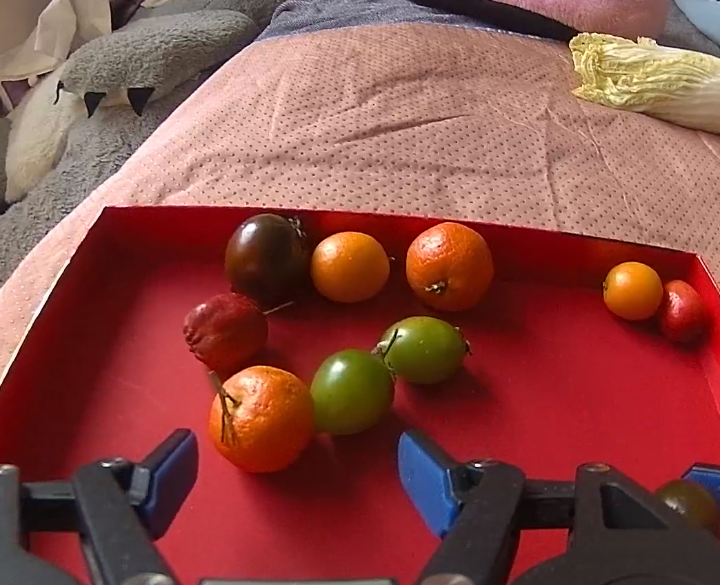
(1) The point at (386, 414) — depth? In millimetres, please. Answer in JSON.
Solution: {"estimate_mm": 205}
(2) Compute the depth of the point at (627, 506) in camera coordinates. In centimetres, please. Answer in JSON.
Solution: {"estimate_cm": 8.0}
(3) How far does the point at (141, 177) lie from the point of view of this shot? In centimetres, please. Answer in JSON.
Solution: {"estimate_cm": 31.3}
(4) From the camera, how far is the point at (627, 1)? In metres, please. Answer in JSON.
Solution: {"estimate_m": 0.438}
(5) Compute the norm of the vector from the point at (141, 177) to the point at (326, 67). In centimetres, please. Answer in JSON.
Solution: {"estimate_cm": 19.2}
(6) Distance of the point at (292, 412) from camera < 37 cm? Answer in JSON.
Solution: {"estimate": true}
